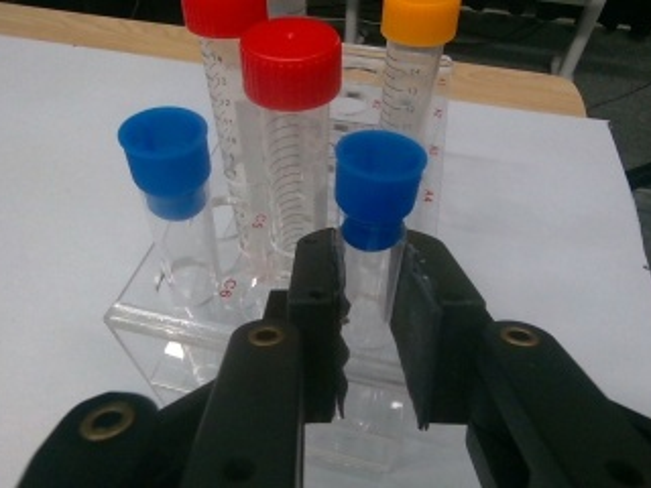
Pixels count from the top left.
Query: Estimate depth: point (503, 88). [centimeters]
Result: ~35.4 cm
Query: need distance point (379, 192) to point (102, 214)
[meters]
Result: ~0.208 m
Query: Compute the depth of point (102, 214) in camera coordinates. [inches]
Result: ~9.1 in
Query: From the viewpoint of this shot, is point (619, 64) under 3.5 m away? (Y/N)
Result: Y
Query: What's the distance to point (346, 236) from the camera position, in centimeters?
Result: ~7.4 cm
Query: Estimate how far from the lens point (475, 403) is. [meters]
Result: ~0.077 m
